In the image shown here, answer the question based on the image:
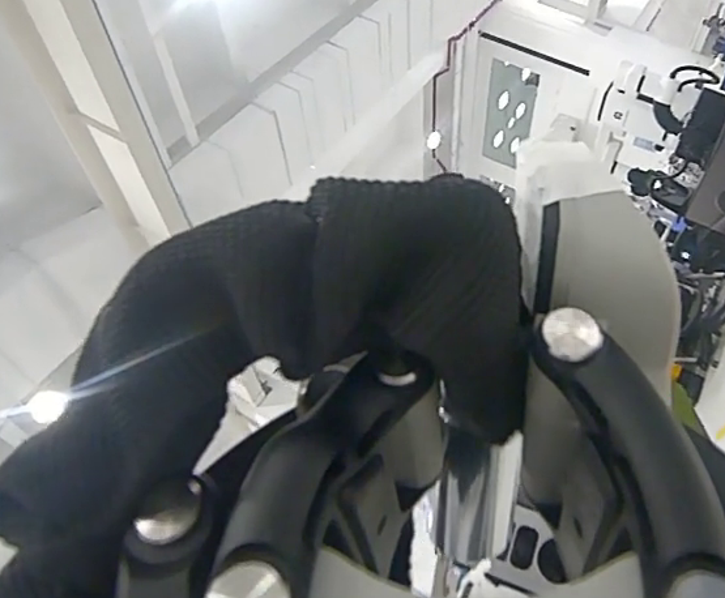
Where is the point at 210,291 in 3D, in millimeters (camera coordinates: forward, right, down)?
(91, -20, -1)

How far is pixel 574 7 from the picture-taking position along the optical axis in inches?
197.05

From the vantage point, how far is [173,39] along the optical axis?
3.625m

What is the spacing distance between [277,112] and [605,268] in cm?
414.0

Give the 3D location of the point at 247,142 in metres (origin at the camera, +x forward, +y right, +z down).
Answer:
(3.983, -0.696, -0.995)

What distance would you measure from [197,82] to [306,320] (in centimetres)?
415.4

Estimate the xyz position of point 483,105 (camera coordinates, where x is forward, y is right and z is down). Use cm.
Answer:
(560.1, 119.5, -182.7)

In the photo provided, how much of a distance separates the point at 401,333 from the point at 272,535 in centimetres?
3.2

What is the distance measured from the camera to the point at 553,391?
9.1 centimetres

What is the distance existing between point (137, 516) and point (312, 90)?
427.0cm

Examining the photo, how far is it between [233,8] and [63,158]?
136.4 centimetres

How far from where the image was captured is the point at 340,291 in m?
0.090

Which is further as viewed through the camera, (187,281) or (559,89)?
(559,89)

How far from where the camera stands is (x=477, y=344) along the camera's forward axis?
0.094 meters

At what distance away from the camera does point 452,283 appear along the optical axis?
90 mm

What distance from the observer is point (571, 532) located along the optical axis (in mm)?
92

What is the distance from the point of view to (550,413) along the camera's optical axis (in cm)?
9.3

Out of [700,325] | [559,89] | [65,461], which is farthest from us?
[559,89]

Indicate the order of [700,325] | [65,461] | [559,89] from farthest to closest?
1. [559,89]
2. [700,325]
3. [65,461]

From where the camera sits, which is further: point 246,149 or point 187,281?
point 246,149

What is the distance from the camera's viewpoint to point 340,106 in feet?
14.234

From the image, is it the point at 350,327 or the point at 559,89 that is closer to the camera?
the point at 350,327

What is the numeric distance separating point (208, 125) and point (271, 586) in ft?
14.065
